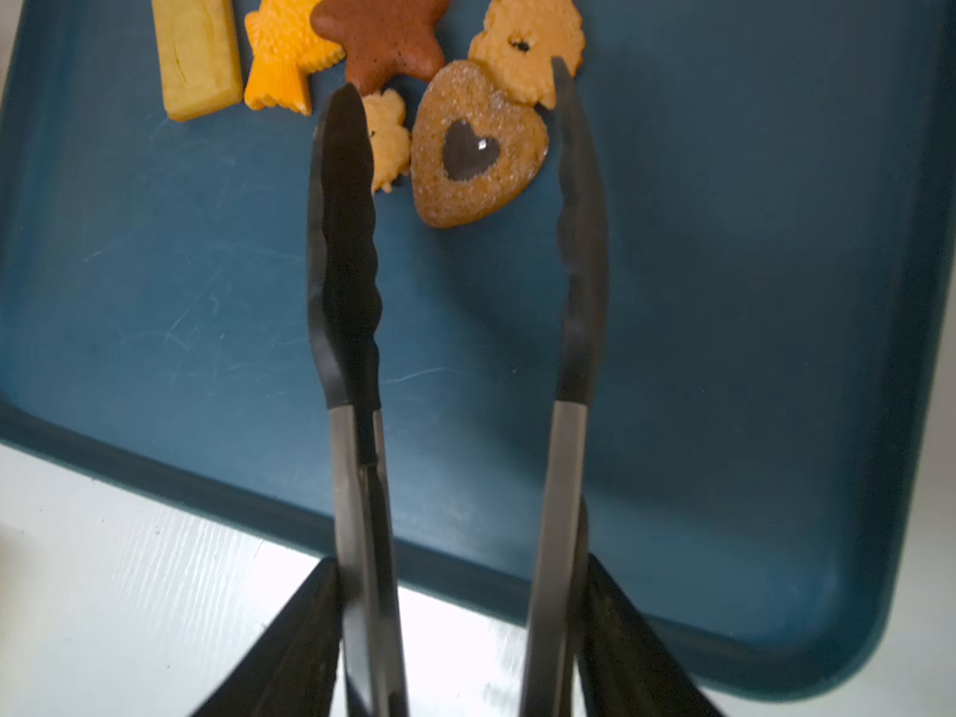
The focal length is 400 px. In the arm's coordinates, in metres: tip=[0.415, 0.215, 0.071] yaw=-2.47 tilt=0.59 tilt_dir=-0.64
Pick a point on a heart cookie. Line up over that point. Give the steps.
Heart cookie: at (479, 148)
Where the gripper would land: (478, 514)
Offset right in the picture ≈ 0.003 m
Offset up in the picture ≈ 0.123 m
Picture right, in the arm's axes = (cos(yaw), sin(yaw)) = (cos(-2.47), sin(-2.47)) = (-0.783, -0.622)
Picture up, in the arm's axes = (-sin(yaw), cos(yaw)) = (0.622, -0.783)
Move = offset right × picture right + offset up × picture up = 0.003 × (-0.783, -0.622) + 0.123 × (0.622, -0.783) = (0.074, -0.098) m
Target = tip + move = (0.415, 0.215) + (0.074, -0.098) = (0.489, 0.117) m
Distance to move = √(0.074² + (-0.098)²) = 0.123 m
Lined up before the move (within 0.02 m)? 0.123 ≥ 0.02, so no
